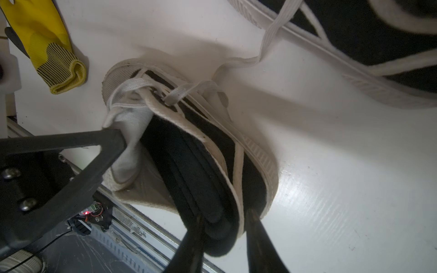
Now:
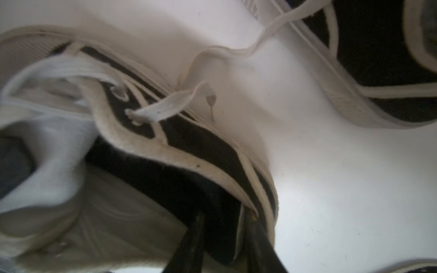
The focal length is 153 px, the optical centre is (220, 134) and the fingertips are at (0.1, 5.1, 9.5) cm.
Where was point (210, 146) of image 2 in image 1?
[216, 135]
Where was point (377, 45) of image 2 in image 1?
[357, 27]
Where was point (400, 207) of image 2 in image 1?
out of view
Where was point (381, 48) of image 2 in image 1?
[363, 28]
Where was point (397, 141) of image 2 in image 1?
out of view
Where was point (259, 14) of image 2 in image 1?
[259, 25]
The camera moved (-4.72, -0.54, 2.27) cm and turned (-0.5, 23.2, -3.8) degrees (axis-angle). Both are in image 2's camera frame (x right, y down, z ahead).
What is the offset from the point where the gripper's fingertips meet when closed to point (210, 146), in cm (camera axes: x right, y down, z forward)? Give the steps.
Same point in image 1: (216, 135)
Lens distortion: small
Corrected for the turn = (216, 135) rotated by (0.5, -23.2, 3.8) degrees = (150, 131)
Disparity in x = 150 - 210 = -60 px
Pixels from centre = 150 - 220 = -70 px
Depth = (focal length * move right - pixels from centre * move ahead) / disparity = (153 * (-4.72) - (-70) * 2.27) / (-60) = (-722.16 - (-158.9)) / (-60) = -563.26 / (-60) = 9.4 cm
Right of the camera = (x - centre x) * depth / focal length = (210 - 220) * 9.4 / 153 = -0.6 cm
Down from the camera = (y - centre y) * depth / focal length = (146 - 134) * 9.4 / 153 = 0.7 cm
Offset = (right, down, depth) - fingertips = (-0.6, 0.7, 9.4) - (0.1, 5.1, 9.5) = (-0.7, -4.4, -0.1) cm
Between the fingers? no
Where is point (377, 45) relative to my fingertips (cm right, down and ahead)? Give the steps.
Same point in image 1: (357, 27)
Lens distortion: small
Corrected for the turn = (357, 27) rotated by (0.5, -23.2, 3.8) degrees = (277, 54)
Disparity in x = 277 - 377 = -100 px
Pixels from centre = 277 - 220 = 57 px
Depth = (focal length * move right - pixels from centre * move ahead) / disparity = (153 * (-4.72) - 57 * 2.27) / (-100) = (-722.16 - 129.39) / (-100) = -851.55 / (-100) = 8.5 cm
Right of the camera ~ 8.8 cm
Down from the camera ~ -4.6 cm
Offset = (right, down, depth) - fingertips = (8.8, -4.6, 8.5) - (0.1, 5.1, 9.5) = (8.7, -9.7, -1.0) cm
Between the fingers? no
